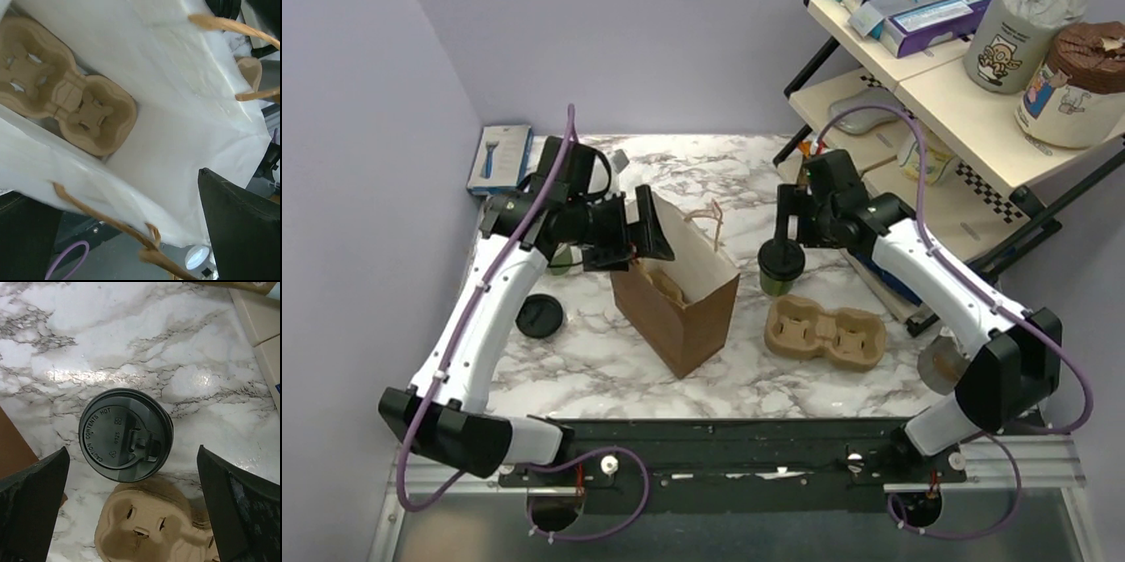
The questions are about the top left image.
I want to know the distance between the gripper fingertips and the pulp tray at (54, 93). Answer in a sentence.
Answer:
The straight-line distance between the gripper tips and the pulp tray at (54, 93) is 21.3 cm.
